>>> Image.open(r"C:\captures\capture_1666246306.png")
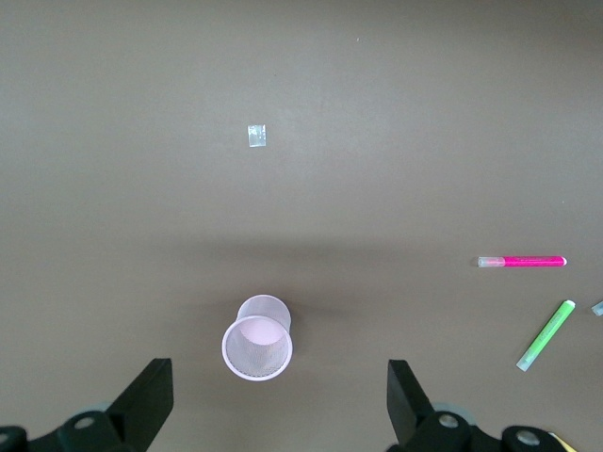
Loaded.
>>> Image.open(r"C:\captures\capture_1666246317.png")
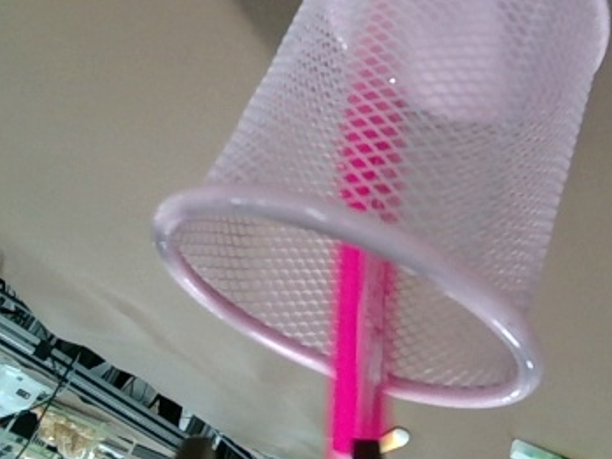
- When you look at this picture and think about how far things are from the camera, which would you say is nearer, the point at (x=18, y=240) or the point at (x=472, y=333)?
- The point at (x=472, y=333)
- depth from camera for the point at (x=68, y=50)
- 11.4 inches
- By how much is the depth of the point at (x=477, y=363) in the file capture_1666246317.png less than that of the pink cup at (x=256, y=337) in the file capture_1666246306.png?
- 15.6 inches
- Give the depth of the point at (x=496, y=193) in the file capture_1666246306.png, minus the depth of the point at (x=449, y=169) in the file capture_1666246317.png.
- 16.3 inches
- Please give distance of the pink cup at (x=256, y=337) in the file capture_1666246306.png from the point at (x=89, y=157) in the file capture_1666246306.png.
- 14.2 inches
